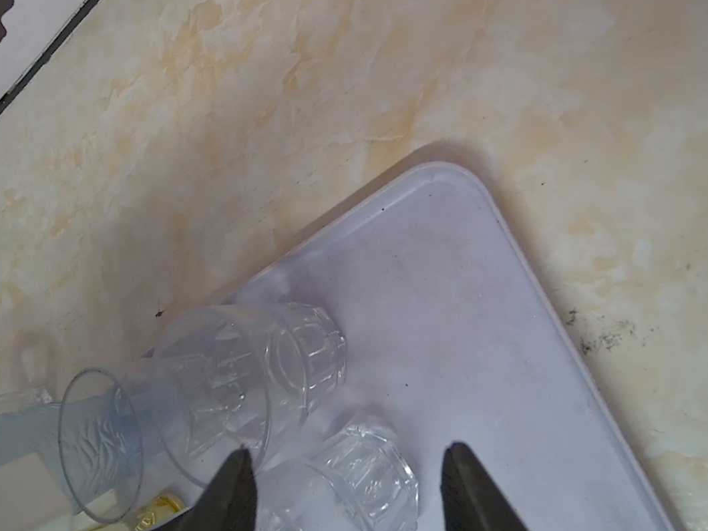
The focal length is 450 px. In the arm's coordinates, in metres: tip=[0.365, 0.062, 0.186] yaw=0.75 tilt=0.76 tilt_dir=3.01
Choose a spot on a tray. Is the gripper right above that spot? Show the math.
Tray: at (465, 365)
Going straight down, the gripper lands at: (507, 343)
Error right in the picture ≈ -0.024 m
Error up in the picture ≈ -0.014 m
Picture right, in the arm's axes = (cos(yaw), sin(yaw)) = (cos(0.75), sin(0.75)) = (0.732, 0.682)
Picture up, in the arm's axes = (-sin(yaw), cos(yaw)) = (-0.682, 0.732)
Move = error right × picture right + error up × picture up = -0.024 × (0.732, 0.682) + (-0.014) × (-0.682, 0.732) = (-0.008, -0.027) m
New position = tip + move = (0.365, 0.062) + (-0.008, -0.027) = (0.357, 0.035) m
Length of the move = √((-0.008)² + (-0.027)²) = 0.028 m
Lined up (within 0.02 m)? 0.028 ≥ 0.02, so no
